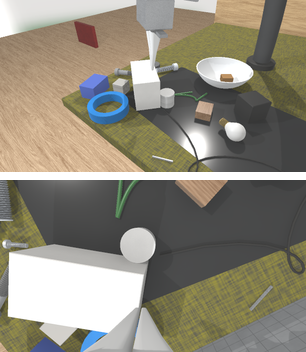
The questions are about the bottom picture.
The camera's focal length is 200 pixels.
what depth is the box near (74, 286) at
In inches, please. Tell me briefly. Looks like 7.3 in.
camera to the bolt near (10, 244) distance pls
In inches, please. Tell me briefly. 10.1 in.
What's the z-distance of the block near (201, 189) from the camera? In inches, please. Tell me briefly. The depth is 8.8 in.
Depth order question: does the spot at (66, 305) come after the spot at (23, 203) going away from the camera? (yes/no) no
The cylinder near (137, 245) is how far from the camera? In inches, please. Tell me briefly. The cylinder near (137, 245) sits about 8.7 in away.
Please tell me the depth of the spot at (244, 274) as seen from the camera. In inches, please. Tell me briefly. About 10.3 in.
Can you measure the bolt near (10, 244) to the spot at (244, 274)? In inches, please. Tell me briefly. I'd say 11.9 in.
